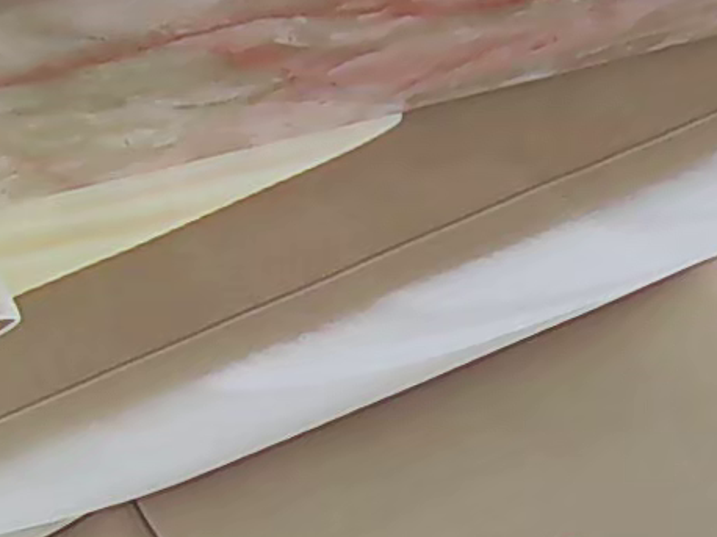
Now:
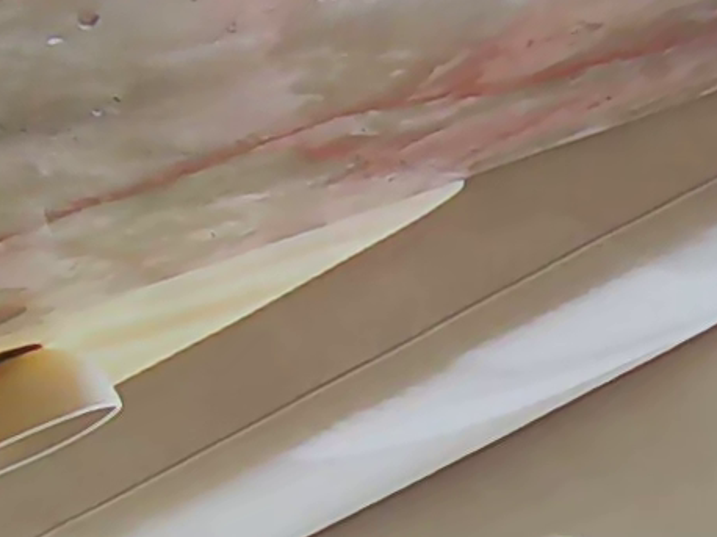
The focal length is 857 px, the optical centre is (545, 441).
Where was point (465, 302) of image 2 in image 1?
[394, 241]
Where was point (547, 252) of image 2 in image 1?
[482, 197]
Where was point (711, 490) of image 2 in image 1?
[630, 451]
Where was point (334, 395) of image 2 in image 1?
[249, 325]
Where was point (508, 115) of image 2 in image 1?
[447, 43]
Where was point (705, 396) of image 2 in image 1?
[631, 357]
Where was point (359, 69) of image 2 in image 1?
out of view
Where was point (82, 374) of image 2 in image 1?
out of view
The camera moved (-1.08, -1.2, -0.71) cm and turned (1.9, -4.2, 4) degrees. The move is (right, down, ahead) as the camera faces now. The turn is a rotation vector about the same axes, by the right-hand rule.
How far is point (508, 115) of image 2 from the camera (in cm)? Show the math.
In image 1: (447, 43)
Lens distortion: small
Corrected for the turn = (447, 43) rotated by (-1.9, 4.2, -4) degrees = (485, 85)
Parallax in y = 85 - 115 = -30 px
Pixels from centre = 85 - 441 = -356 px
Depth = (focal length * move down - pixels from centre * move ahead) / parallax = (857 * (-1.2) - (-356) * (-0.71)) / (-30) = (-1028.4 - 252.76) / (-30) = -1281.16 / (-30) = 42.7 cm
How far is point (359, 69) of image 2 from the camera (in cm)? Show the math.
In image 1: out of view, so can't triangulate
Depth: about 29.8 cm
